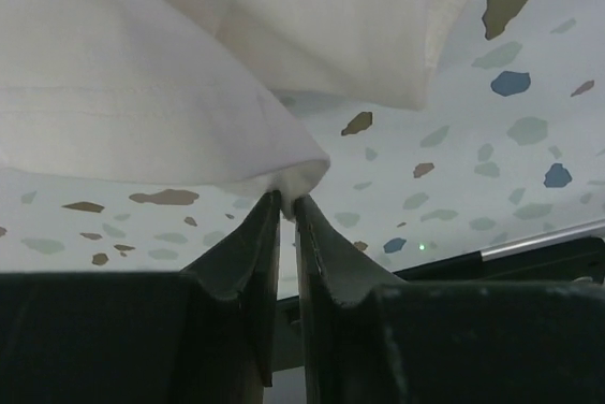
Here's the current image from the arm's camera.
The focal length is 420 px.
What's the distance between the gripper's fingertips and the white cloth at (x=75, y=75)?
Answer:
About 7.8cm
